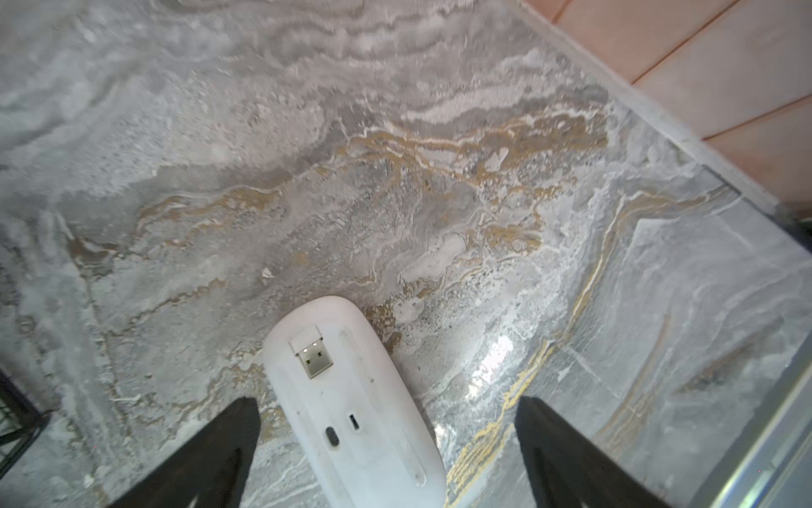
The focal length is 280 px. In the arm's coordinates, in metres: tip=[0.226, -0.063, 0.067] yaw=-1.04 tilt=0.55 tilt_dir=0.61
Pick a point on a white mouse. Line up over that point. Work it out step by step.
White mouse: pixel (345, 401)
Where the gripper would land: (397, 369)
Gap right in the image ≈ -0.024 m
Gap up in the image ≈ -0.011 m
Image right, in the arm's axes = (cos(yaw), sin(yaw)) = (cos(-1.04), sin(-1.04)) = (0.506, -0.862)
Image up, in the arm's axes = (-sin(yaw), cos(yaw)) = (0.862, 0.506)
Move = gap right * image right + gap up * image up = -0.024 * (0.506, -0.862) + (-0.011) * (0.862, 0.506) = (-0.022, 0.015) m
Target = tip + move = (0.226, -0.063) + (-0.022, 0.015) = (0.204, -0.048) m
Length of the move = sqrt((-0.022)^2 + 0.015^2) = 0.027 m
Already lined up (within 0.02 m)? 0.027 >= 0.02, so no
